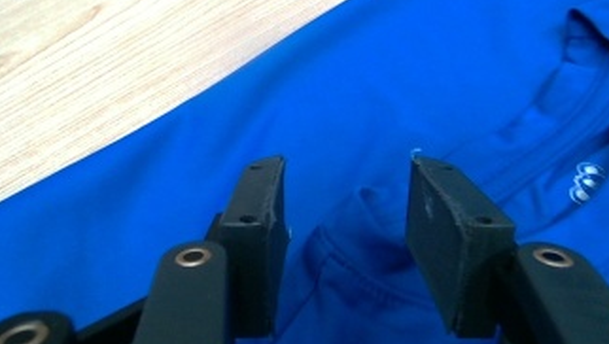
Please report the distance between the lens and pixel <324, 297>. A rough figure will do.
Looks like 10 centimeters.
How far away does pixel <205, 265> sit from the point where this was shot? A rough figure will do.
About 7 centimeters.
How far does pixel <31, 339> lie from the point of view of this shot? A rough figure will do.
Pixel <31, 339> sits about 5 centimeters away.
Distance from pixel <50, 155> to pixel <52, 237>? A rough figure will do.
Roughly 5 centimeters.
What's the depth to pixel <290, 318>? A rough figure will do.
It's about 10 centimeters away.
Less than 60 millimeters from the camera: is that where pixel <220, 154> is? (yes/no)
no
